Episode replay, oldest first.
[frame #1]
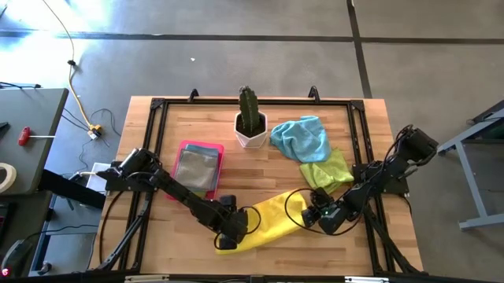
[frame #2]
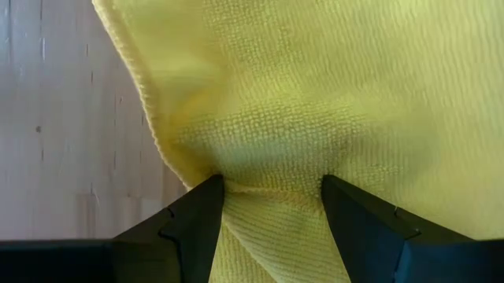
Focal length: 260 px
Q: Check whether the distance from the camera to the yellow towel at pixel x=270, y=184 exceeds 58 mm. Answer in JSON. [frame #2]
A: {"answer": true}
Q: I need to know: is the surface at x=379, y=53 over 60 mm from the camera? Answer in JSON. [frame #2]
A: {"answer": true}
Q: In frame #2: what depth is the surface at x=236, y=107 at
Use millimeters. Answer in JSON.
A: {"answer_mm": 101}
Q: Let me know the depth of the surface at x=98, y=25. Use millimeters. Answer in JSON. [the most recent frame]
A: {"answer_mm": 106}
